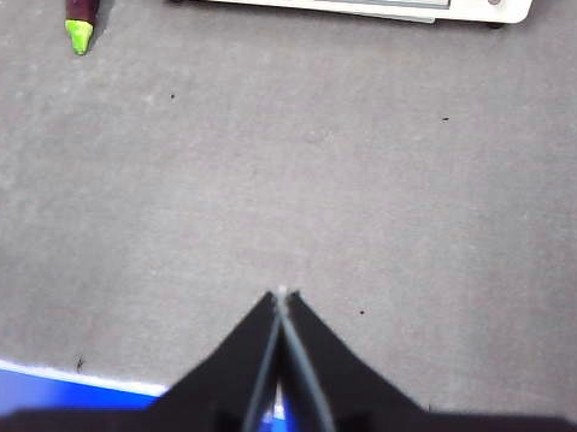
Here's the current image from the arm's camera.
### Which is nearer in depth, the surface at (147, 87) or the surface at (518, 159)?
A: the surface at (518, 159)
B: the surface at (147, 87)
A: the surface at (518, 159)

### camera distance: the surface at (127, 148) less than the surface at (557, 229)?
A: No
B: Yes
A: No

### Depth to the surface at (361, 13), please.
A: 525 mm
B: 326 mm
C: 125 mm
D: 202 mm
A: 525 mm

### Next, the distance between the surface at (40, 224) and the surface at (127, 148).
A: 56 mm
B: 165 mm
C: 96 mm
C: 96 mm

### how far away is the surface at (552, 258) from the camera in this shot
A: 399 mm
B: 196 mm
A: 399 mm

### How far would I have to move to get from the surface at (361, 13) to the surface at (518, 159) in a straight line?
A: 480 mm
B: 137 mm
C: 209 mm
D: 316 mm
C: 209 mm

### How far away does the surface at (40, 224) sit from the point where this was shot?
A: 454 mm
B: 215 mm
A: 454 mm

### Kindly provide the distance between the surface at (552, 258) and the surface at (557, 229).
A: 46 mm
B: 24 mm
B: 24 mm

